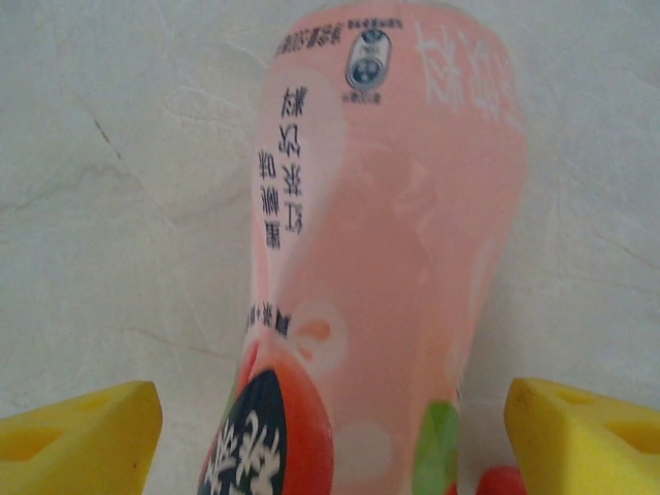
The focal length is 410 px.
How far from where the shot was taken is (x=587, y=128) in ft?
0.39

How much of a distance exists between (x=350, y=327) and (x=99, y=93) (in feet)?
0.43

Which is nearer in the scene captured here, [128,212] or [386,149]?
[386,149]

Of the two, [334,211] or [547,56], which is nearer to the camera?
[334,211]

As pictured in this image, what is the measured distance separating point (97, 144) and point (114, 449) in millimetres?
113

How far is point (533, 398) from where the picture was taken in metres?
0.08

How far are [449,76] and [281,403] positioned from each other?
0.07 metres

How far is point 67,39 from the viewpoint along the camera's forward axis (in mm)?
145

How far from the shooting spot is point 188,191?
14.3 cm

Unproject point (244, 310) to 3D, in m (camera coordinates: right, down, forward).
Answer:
(-0.028, 0.022, 0.143)

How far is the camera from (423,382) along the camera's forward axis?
0.257 feet

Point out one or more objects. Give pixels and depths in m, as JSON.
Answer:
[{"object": "pink bottle", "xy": [387, 258], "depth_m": 0.075}]

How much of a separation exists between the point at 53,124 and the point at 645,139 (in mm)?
198

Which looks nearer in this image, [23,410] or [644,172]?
[644,172]

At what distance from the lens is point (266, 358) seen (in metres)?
0.09

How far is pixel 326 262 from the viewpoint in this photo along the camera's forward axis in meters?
0.08

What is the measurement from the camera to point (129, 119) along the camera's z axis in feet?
0.47

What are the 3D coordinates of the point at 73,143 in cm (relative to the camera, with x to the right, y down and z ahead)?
(-9.3, -3.9, 14.8)
